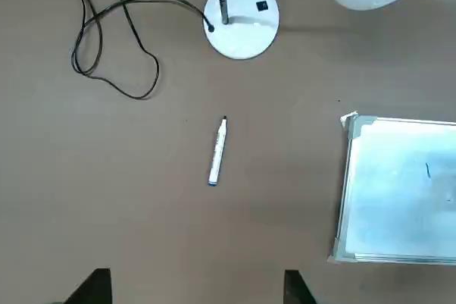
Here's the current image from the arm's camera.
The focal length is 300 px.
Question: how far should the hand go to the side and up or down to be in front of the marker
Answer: right 5 mm, up 47 mm

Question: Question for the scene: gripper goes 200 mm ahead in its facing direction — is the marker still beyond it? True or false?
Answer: true

